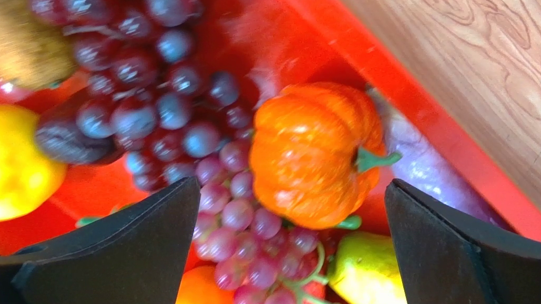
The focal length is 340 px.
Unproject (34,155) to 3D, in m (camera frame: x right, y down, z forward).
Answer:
(-0.150, 0.002, 0.224)

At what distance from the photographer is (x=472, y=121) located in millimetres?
212

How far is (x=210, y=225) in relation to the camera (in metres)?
0.195

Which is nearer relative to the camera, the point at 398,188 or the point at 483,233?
the point at 483,233

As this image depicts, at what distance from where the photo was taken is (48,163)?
0.233m

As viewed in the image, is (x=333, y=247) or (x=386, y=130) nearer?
(x=386, y=130)

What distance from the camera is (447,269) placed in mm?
86

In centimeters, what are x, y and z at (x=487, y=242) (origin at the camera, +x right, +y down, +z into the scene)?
(4.9, 2.0, 7.4)

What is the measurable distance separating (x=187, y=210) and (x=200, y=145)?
0.188 feet

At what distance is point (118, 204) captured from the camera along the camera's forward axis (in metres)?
0.292

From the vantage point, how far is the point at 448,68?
0.653 feet

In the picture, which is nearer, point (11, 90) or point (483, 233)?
point (483, 233)

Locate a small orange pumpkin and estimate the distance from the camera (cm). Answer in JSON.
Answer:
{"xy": [310, 151], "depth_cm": 15.7}

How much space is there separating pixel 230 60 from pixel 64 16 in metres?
0.090

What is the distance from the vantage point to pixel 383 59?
0.129m

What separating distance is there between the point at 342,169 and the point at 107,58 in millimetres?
128

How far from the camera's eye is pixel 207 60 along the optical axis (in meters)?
0.217

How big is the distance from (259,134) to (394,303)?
0.466ft
